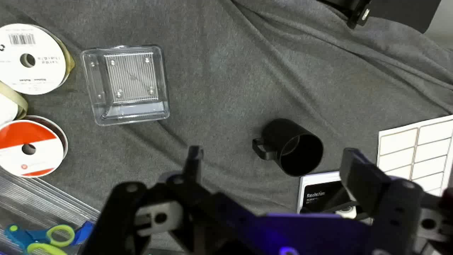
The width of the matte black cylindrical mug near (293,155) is 8.3cm.
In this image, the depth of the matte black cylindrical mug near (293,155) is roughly 51.9cm.
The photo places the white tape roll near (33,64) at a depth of 38.8cm.
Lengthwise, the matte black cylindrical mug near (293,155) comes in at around 12.3cm.
